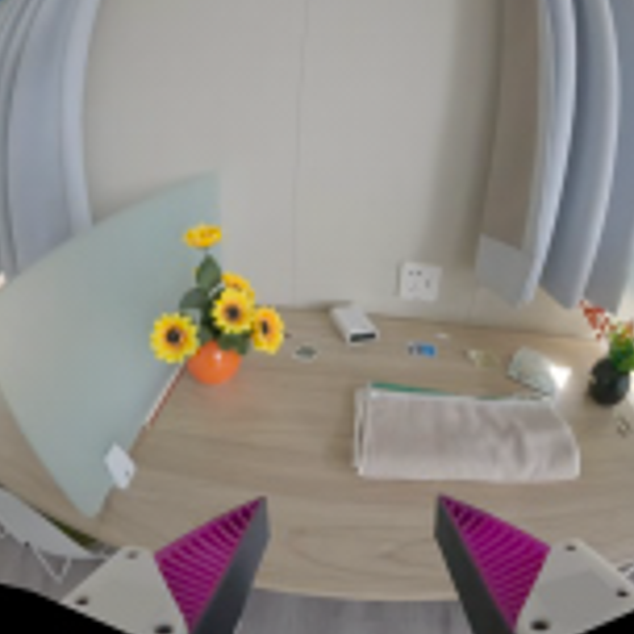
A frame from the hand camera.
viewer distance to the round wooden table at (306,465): 19 in
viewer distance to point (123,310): 18 in
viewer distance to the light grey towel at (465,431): 20 in
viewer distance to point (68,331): 14 in
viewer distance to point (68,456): 13 in
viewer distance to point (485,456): 18 in
